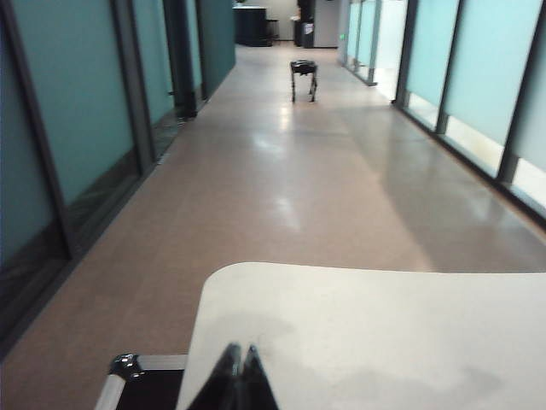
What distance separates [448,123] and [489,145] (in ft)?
2.52

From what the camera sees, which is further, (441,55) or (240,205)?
(441,55)

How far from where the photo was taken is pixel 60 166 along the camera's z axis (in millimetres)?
1715

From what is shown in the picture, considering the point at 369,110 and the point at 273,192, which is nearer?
the point at 273,192

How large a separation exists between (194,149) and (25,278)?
199.8 cm

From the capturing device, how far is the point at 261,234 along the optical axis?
2.03m

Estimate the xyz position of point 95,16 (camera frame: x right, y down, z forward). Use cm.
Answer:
(-94.3, -96.5, 198.1)

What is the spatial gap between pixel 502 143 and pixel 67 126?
8.462 ft

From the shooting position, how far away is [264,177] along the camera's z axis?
2.77 metres

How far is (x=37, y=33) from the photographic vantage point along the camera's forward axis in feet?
4.98

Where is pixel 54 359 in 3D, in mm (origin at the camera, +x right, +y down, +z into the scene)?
(-751, 508, 1291)

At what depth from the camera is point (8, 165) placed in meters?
1.37

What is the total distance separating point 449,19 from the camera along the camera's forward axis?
133.89 inches

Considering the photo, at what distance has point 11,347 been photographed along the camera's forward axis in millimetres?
1331

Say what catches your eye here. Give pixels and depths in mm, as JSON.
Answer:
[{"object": "smooth white table", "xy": [383, 334], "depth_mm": 334}]

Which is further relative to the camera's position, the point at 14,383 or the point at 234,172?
the point at 234,172

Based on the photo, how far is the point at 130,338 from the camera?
1.37 meters

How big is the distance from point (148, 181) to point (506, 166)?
2.39 meters
